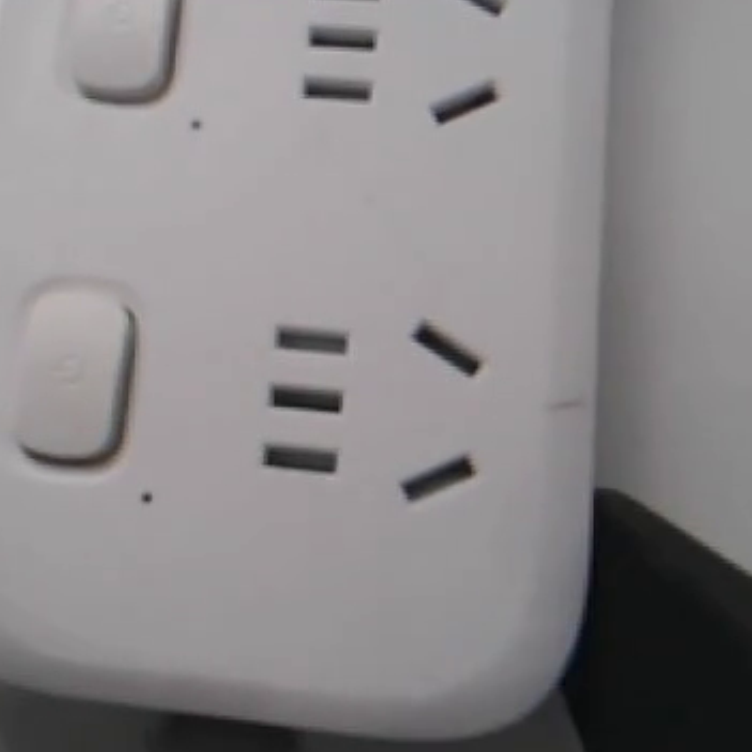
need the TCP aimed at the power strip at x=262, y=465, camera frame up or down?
Up

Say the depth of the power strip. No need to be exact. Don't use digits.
Eleven centimetres

